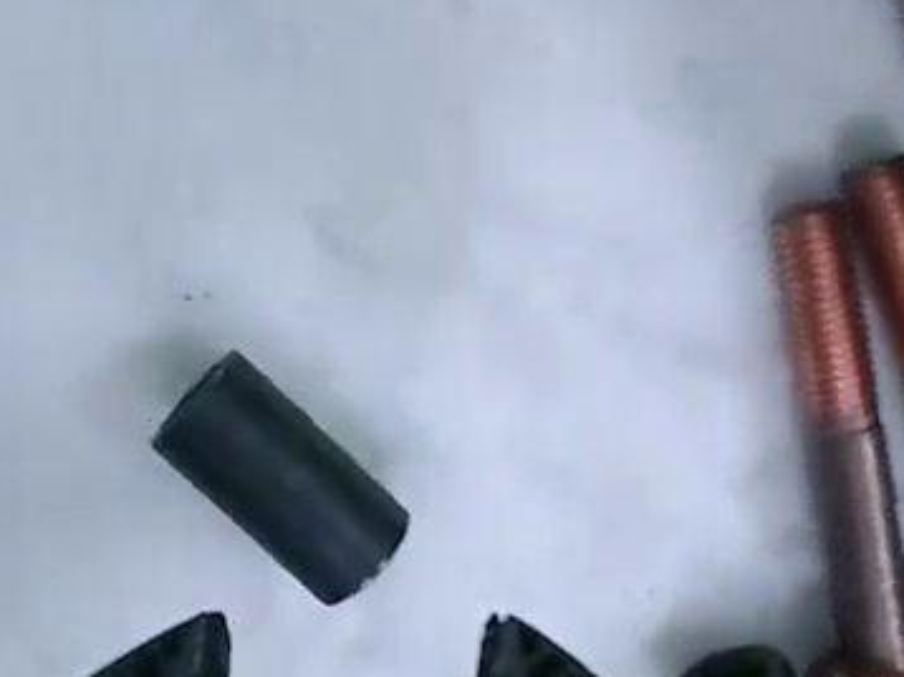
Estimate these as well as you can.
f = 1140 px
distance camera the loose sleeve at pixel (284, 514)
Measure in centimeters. The depth is 15.9 cm.
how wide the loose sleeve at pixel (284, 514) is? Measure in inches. Around 0.7 in across.
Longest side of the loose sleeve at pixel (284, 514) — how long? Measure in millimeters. It comes to about 37 mm.
